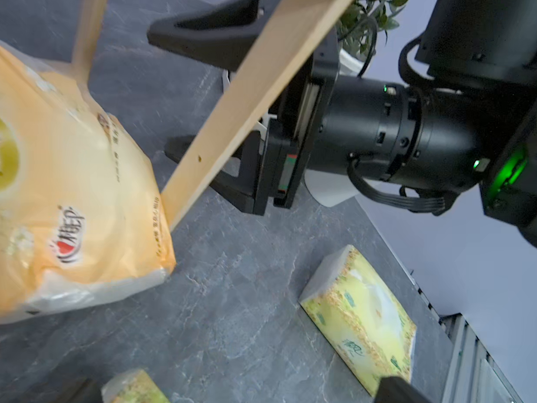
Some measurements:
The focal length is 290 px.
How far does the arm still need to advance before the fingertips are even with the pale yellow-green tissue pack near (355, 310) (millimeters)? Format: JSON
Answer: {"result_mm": 162}
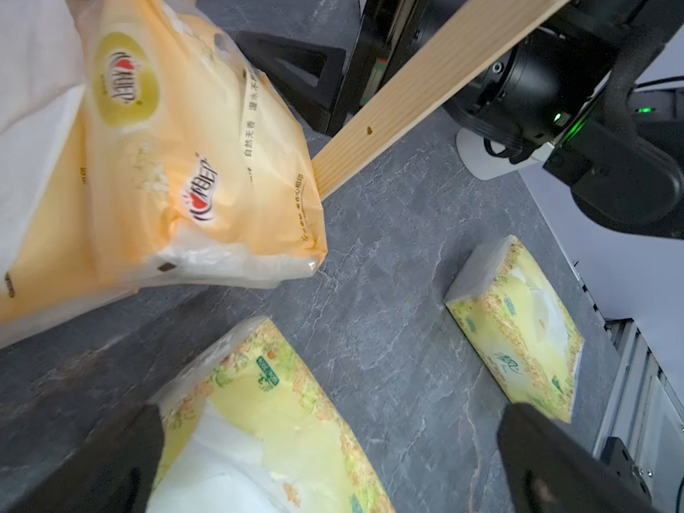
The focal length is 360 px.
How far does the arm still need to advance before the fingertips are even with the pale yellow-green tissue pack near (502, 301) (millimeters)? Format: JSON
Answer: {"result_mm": 169}
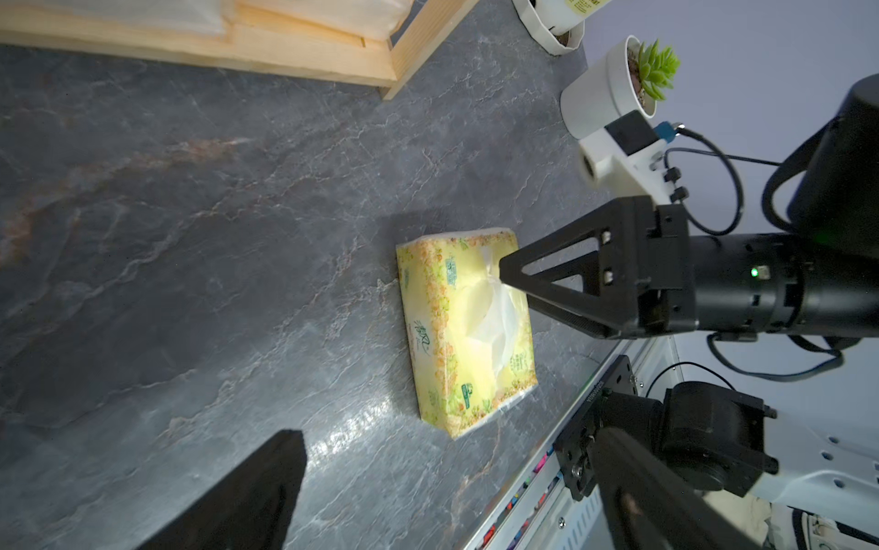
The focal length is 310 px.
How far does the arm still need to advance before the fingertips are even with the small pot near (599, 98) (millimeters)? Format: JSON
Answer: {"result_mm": 351}
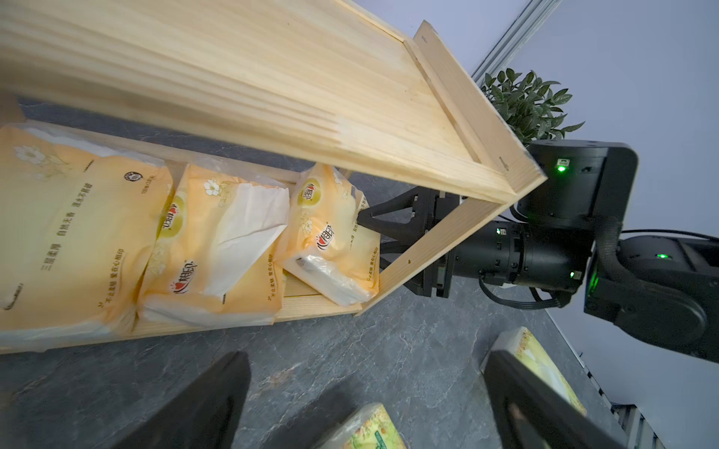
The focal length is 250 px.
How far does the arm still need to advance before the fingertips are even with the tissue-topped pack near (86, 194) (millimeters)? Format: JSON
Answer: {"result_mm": 98}
